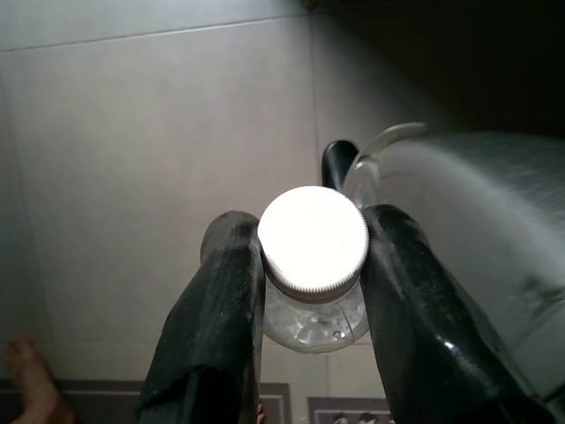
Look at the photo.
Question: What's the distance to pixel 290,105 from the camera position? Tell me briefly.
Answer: Pixel 290,105 is at a depth of 603 millimeters.

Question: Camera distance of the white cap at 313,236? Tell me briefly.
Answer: From where the picture was taken, the white cap at 313,236 is about 87 millimeters away.

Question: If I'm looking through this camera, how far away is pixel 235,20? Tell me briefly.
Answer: The distance from the camera to pixel 235,20 is 588 millimeters.

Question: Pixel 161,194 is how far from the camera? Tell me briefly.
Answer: The range from the camera to pixel 161,194 is 653 millimeters.

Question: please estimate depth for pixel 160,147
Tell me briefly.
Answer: In this image, the depth of pixel 160,147 is roughly 638 millimeters.

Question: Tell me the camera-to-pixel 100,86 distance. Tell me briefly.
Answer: The z-distance from the camera to pixel 100,86 is 630 millimeters.

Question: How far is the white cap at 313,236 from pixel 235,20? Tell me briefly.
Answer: The direct distance between the white cap at 313,236 and pixel 235,20 works out to 600 millimeters.

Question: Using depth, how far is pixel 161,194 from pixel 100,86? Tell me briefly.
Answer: The direct distance between pixel 161,194 and pixel 100,86 works out to 218 millimeters.

